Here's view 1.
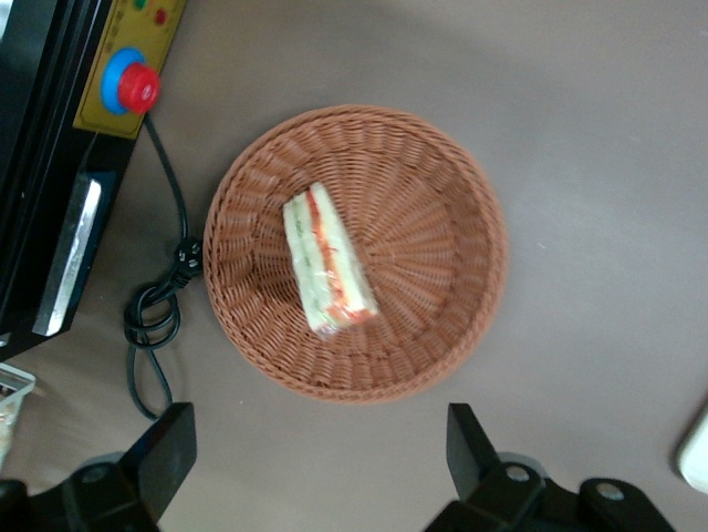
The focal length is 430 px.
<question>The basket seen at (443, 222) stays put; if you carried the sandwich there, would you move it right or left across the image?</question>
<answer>Right</answer>
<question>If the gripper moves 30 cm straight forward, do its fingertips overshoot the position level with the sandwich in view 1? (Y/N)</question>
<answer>Y</answer>
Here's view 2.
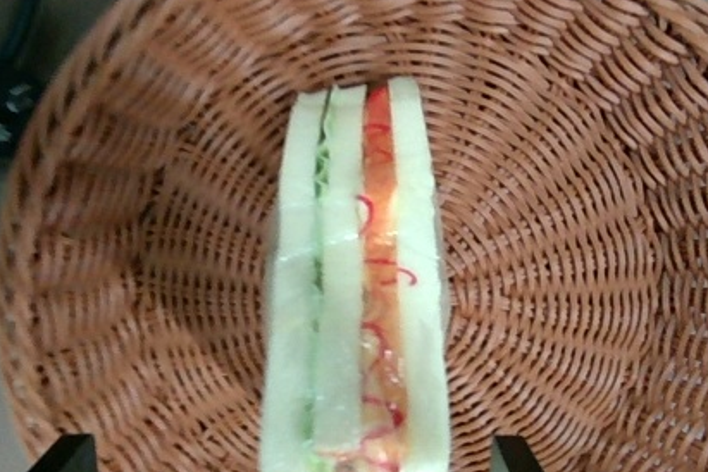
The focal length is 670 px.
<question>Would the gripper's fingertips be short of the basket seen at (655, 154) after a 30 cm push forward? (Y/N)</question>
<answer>N</answer>
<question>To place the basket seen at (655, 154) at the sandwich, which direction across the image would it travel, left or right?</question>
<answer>Left</answer>
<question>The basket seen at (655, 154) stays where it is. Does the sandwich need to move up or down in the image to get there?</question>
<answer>Up</answer>
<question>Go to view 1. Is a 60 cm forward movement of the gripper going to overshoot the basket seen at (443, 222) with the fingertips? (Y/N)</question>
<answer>Y</answer>
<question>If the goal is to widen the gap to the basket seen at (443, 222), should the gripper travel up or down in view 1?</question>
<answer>Down</answer>
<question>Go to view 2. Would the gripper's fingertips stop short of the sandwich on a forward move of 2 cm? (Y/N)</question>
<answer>Y</answer>
